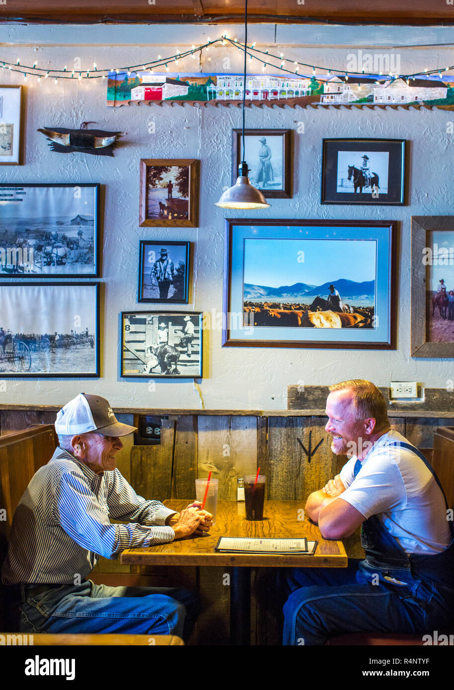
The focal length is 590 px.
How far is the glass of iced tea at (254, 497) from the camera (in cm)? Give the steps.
Endpoints: (254, 475), (254, 520)
Real span: about 20.2 cm
Apparent span = 520 - 475 = 45 px
Distance = focal length * real span / apparent span = 590 * 20.2 / 45 = 264.8 cm
